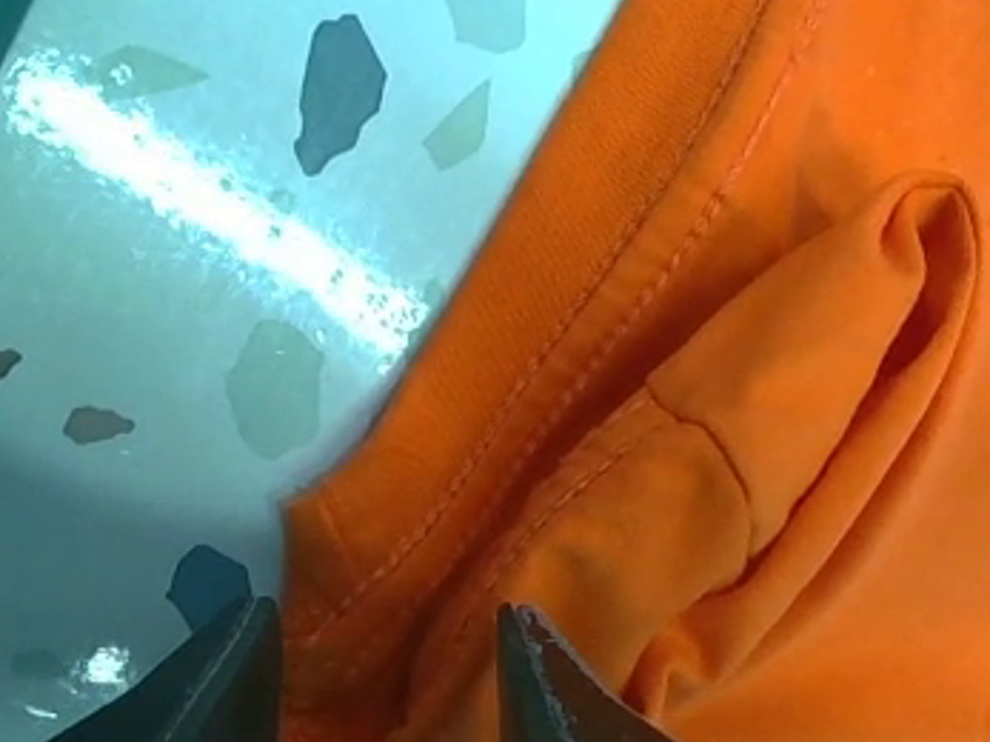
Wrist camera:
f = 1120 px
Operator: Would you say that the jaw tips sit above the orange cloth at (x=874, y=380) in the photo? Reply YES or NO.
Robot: NO.
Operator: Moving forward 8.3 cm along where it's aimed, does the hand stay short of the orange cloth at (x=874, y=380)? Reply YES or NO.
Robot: NO
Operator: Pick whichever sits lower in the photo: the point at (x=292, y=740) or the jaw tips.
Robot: In the photo, the point at (x=292, y=740) appears lower than the jaw tips.
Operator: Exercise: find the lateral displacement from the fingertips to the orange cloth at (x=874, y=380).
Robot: 7.8 cm to the right or so.
